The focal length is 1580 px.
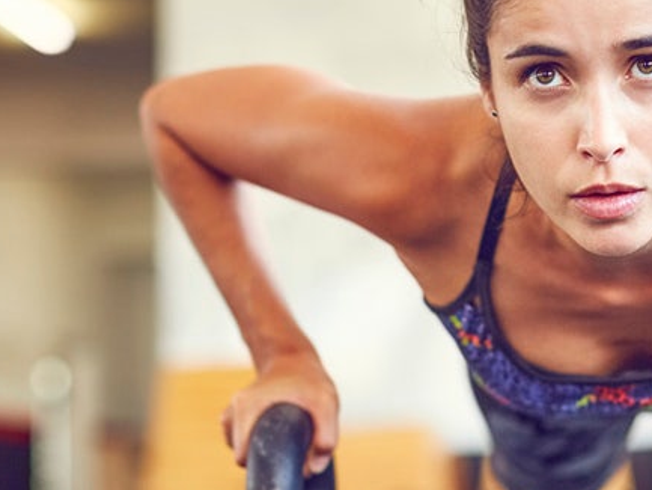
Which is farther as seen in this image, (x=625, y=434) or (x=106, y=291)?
(x=106, y=291)

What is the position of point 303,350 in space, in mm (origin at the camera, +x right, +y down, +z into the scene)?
(-24, 118, 1791)

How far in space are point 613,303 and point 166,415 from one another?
198 inches

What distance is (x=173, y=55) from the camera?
22.9 ft

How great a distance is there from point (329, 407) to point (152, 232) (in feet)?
42.7

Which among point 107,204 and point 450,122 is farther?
point 107,204

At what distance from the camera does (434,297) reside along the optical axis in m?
1.84

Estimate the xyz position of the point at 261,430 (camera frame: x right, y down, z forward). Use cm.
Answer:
(-6, 19, 160)

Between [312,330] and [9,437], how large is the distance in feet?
27.1

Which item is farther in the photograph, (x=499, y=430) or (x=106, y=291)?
(x=106, y=291)

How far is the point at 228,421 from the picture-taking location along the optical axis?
5.61ft

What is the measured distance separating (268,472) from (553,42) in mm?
503

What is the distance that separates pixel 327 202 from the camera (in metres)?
1.79

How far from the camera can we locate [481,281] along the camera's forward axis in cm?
175

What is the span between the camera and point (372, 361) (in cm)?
669

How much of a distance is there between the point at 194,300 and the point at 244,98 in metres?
5.05

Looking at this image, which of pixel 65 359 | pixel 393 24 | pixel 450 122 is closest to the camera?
pixel 450 122

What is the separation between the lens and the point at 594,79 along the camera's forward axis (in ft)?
4.60

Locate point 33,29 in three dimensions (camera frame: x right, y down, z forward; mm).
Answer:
(-1745, -1301, 9912)

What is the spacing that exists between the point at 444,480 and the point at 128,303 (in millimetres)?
8689

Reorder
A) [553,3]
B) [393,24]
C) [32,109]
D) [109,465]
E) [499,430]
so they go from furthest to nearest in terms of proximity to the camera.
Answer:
[32,109], [109,465], [393,24], [499,430], [553,3]

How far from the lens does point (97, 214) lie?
14.7m

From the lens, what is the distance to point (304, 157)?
1.76 m
